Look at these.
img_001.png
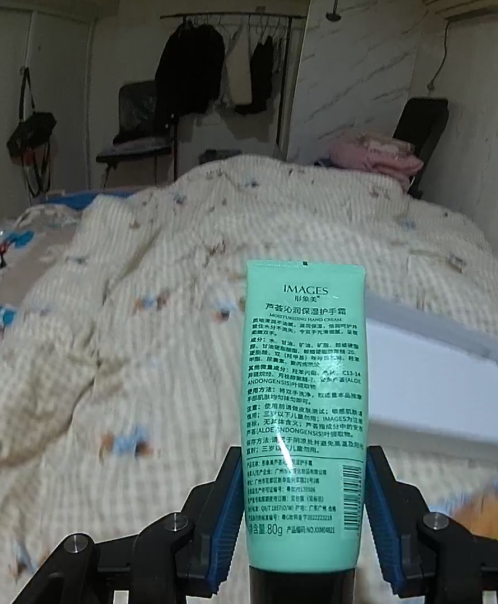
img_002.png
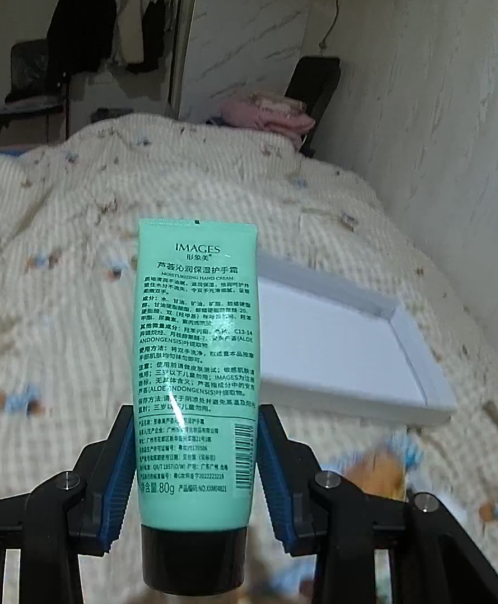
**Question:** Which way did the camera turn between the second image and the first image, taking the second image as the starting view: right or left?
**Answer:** left

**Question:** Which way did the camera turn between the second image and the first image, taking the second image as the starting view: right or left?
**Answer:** left

